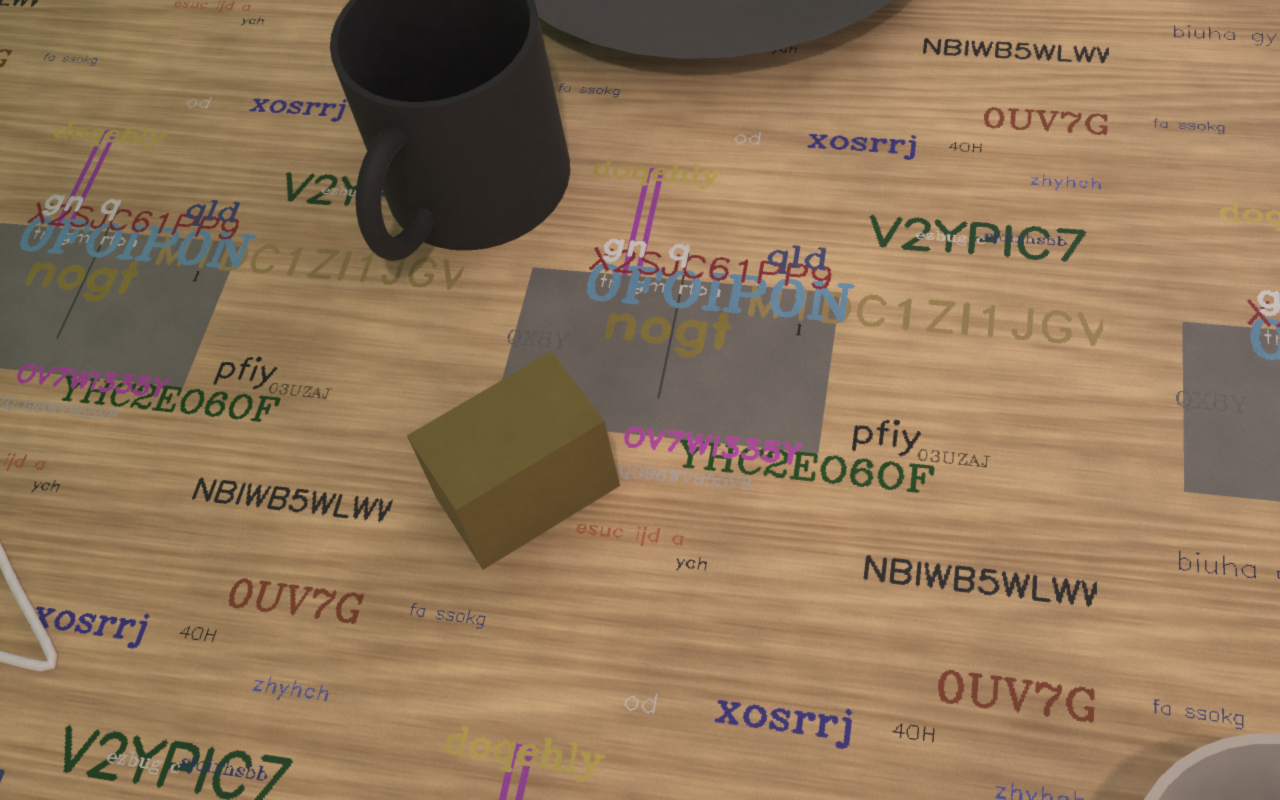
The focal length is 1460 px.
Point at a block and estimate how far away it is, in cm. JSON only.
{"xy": [517, 459], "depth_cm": 52.1}
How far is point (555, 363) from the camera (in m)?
0.54
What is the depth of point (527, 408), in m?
0.53
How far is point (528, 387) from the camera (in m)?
0.54
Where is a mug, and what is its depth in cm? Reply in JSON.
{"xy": [459, 144], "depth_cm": 58.1}
